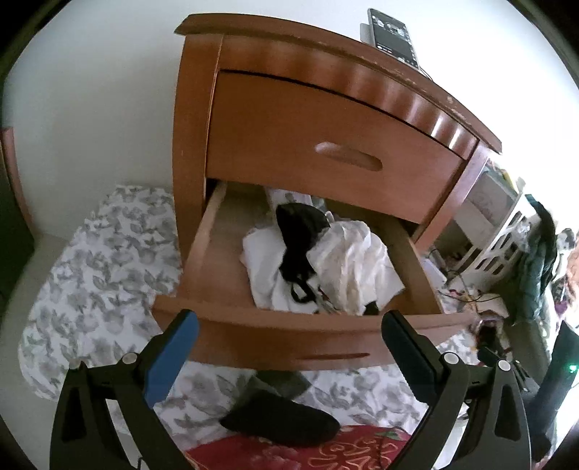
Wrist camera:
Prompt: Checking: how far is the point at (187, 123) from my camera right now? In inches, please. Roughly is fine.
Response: 9 inches

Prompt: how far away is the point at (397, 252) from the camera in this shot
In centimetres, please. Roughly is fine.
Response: 40 centimetres

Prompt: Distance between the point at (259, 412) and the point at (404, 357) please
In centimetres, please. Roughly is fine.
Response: 28 centimetres

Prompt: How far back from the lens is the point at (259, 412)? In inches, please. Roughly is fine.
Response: 10 inches

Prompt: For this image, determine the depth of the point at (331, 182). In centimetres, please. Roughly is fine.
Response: 30 centimetres

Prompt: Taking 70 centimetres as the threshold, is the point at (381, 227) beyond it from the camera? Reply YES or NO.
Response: NO

